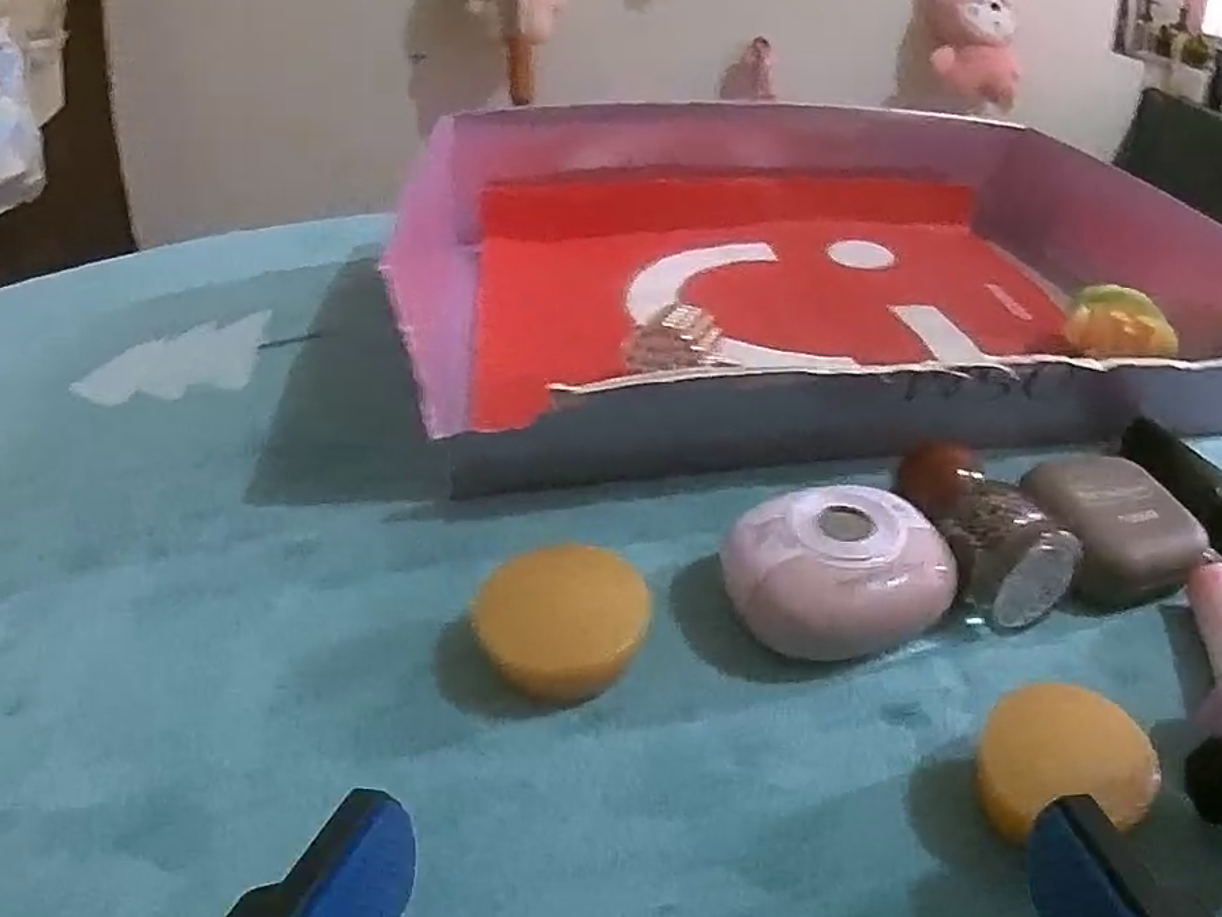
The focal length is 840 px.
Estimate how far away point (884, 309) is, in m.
0.339
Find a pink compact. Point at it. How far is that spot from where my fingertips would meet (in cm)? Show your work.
Where the fingertips would meet: pixel (714, 792), depth: about 13.1 cm
Pink compact: pixel (840, 572), depth: about 17.6 cm
Forward = object depth - fingertip depth = 17.6 - 13.1 = 4.5 cm
Right of the fingertips: about 2.6 cm
Down from the fingertips: about -3.5 cm
Straight-line distance = sqrt(forward^2 + right^2 + down^2) = sqrt(4.5^2 + 2.6^2 + (-3.5)^2) = 6.3 cm
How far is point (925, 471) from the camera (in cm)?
21.1
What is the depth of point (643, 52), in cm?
112.4
